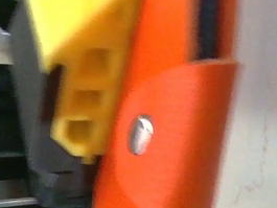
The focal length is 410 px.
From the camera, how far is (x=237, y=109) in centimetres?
54.0

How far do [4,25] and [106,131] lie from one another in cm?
8.7

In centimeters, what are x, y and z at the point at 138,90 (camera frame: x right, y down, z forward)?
(0.0, -0.3, 11.0)

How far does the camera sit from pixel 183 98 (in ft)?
0.289

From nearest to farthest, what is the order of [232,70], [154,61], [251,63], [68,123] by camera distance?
[232,70] < [154,61] < [68,123] < [251,63]

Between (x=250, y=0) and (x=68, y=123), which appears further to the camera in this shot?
(x=250, y=0)

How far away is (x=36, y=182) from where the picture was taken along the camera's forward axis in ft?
0.484

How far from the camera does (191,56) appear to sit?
93mm

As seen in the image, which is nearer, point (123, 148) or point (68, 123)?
point (123, 148)

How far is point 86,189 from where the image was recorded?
0.145 m

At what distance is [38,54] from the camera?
0.123m

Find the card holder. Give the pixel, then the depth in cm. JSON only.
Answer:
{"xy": [173, 157], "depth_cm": 8.8}

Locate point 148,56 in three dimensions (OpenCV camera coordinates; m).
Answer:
(0.003, -0.012, 0.111)

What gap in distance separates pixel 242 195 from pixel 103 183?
405mm

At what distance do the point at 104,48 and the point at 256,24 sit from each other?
0.428 metres

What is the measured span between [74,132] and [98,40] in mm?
32

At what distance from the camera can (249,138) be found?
1.663 feet

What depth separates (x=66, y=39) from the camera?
0.117 metres
